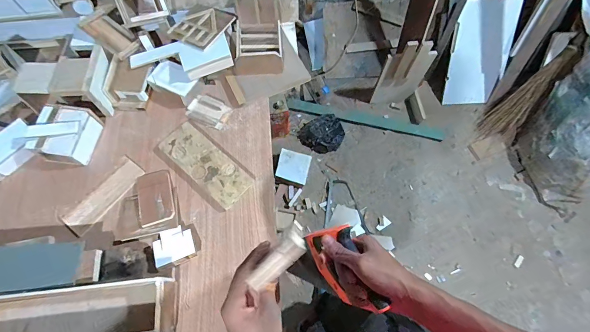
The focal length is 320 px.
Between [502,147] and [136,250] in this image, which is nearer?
[136,250]

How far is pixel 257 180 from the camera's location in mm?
741

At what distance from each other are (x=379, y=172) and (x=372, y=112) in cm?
34.7

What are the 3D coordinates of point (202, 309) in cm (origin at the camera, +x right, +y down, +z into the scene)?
(-18.9, 29.3, 64.5)

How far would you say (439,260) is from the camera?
140.1 centimetres

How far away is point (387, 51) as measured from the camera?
1.722 metres

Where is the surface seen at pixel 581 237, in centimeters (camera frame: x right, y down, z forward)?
(128.5, 32.1, 142.1)

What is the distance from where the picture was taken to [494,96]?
1736mm

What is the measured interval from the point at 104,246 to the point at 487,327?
2.324ft

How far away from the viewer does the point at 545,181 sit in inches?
57.98

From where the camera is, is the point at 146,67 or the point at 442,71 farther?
the point at 442,71

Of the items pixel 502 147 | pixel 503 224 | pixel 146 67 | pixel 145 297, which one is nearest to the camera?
pixel 145 297

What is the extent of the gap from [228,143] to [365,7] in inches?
52.47

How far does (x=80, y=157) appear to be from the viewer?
0.746 m

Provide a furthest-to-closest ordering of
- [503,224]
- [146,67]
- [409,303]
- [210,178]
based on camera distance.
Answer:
1. [503,224]
2. [146,67]
3. [210,178]
4. [409,303]

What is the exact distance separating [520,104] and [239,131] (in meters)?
1.484

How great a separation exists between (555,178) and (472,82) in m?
0.631

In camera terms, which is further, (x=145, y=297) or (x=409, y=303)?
(x=145, y=297)

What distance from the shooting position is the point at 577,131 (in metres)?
1.329

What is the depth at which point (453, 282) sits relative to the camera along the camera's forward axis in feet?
4.492

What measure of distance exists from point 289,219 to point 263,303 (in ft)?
3.348

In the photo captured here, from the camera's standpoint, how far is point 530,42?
1.563 meters

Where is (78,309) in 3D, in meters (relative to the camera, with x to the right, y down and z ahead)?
(-0.428, 0.284, 0.625)
